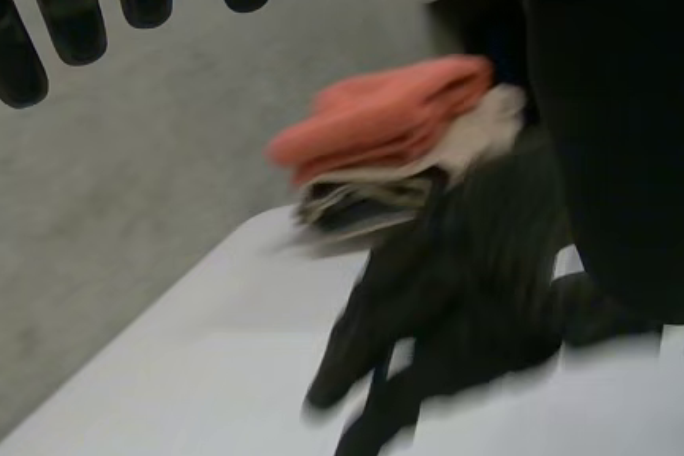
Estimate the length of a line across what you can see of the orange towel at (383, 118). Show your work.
True size ~ 23.8 cm
Endpoints: (269, 144), (478, 98)
Apparent size = sqrt((478 - 269)**2 + (144 - 98)**2) = 214 px
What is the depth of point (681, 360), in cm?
36.0
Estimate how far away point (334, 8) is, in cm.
132.7
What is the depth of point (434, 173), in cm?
60.2
